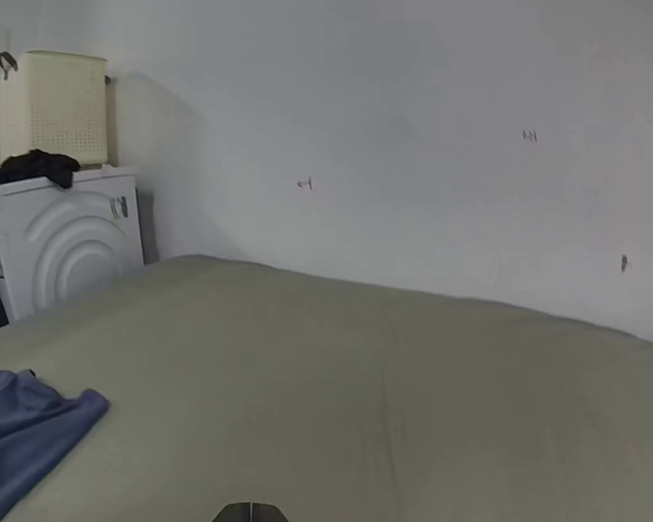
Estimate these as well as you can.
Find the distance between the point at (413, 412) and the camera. 42.1 cm
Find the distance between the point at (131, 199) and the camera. 114.4 cm
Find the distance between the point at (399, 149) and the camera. 100.9 cm
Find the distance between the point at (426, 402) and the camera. 44.6 cm
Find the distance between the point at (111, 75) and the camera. 125.5 cm
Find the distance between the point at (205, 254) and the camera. 128.1 cm
